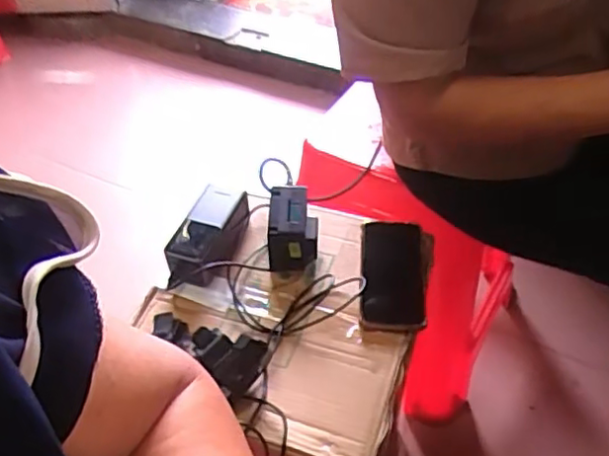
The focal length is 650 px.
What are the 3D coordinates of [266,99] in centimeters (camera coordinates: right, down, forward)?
(-12.2, -41.3, 206.2)

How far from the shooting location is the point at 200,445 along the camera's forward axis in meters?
0.330

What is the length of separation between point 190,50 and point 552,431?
157.5 cm

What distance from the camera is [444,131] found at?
66.7 cm

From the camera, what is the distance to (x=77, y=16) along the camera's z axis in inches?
81.98

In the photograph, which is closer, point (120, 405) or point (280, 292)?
point (120, 405)

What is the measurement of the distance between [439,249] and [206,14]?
1391 millimetres

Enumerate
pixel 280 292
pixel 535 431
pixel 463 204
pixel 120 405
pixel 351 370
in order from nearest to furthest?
1. pixel 120 405
2. pixel 351 370
3. pixel 280 292
4. pixel 463 204
5. pixel 535 431

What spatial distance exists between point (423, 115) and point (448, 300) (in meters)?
0.500

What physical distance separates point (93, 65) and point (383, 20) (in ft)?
6.135

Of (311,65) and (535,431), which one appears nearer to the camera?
(535,431)

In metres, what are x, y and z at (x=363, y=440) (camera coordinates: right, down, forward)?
(0.057, 0.206, 0.625)

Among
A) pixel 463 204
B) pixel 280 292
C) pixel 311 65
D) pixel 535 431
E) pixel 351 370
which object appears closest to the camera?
pixel 351 370

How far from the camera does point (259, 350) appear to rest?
0.628 metres

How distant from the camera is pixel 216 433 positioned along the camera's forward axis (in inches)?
13.53

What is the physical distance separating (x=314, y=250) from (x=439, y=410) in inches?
22.29

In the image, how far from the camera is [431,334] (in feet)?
3.560

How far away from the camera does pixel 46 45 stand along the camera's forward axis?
7.275 ft

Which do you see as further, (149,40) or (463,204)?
(149,40)

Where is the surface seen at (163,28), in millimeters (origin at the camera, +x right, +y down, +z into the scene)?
(-452, -643, 2064)

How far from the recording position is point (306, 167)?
997 mm

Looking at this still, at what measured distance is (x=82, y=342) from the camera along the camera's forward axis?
267 millimetres

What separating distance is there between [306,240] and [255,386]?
0.181 m
